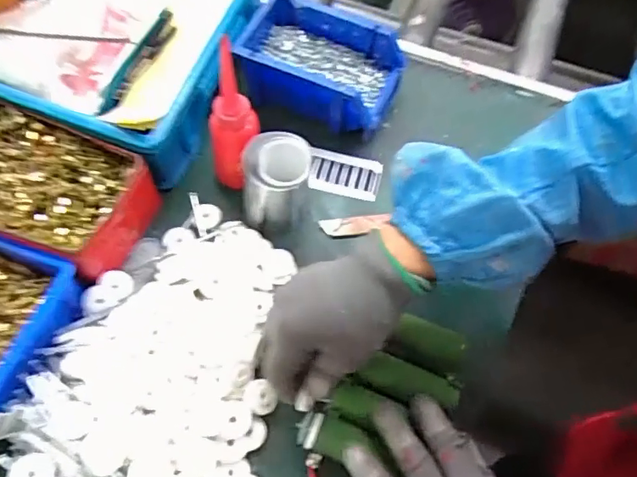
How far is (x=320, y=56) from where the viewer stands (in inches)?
21.96

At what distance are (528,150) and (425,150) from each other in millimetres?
64

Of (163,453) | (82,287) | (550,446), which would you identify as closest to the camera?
(163,453)

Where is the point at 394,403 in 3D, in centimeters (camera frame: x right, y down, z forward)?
(5.6, 12.3, 39.2)

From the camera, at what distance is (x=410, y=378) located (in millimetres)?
409

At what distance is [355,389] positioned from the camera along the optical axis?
406 mm

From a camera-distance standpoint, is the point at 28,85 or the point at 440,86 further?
the point at 440,86

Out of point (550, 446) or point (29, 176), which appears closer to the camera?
point (29, 176)

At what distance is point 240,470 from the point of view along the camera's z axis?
395mm

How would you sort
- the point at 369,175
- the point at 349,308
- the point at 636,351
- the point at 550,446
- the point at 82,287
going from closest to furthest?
1. the point at 349,308
2. the point at 82,287
3. the point at 369,175
4. the point at 550,446
5. the point at 636,351

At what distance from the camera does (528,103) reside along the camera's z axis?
23.10 inches

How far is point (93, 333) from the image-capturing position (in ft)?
1.372

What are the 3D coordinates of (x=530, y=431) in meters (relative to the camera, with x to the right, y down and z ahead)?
(0.440, 0.403, 1.112)

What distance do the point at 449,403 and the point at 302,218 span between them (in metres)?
0.210

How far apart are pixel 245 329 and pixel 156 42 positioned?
1.064 feet

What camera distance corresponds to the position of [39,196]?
445 mm

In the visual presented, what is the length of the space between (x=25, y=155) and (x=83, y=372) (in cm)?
20.9

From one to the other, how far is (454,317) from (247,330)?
21.7cm

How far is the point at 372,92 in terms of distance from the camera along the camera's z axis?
1.787ft

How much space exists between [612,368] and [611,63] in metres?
1.019

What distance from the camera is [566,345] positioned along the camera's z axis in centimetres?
139.2

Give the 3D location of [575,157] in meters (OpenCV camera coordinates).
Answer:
(0.153, -0.049, 0.319)

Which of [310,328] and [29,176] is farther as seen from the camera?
[29,176]
